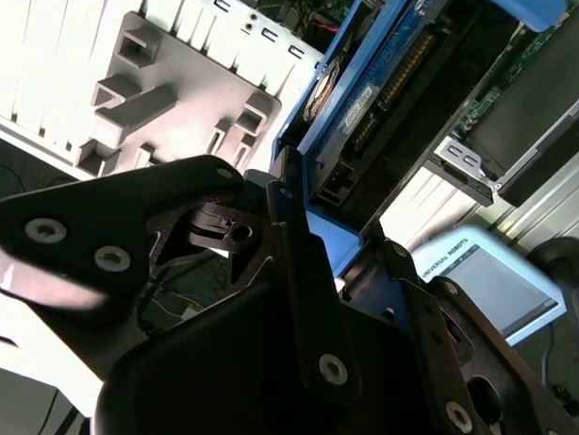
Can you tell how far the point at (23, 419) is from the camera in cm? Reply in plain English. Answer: Roughly 103.1 centimeters.
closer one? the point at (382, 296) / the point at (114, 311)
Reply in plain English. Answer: Pretty sure it's the point at (114, 311).
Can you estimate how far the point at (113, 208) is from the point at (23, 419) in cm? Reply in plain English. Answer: roughly 130.5 centimeters
